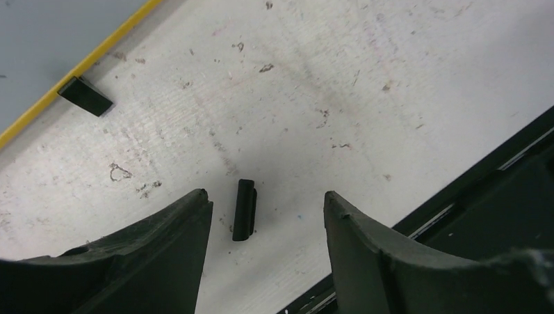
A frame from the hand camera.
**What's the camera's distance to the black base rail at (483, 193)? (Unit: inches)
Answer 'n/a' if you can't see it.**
10.3

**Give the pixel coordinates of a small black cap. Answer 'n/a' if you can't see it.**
(245, 209)

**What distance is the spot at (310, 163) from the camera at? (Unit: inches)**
8.8

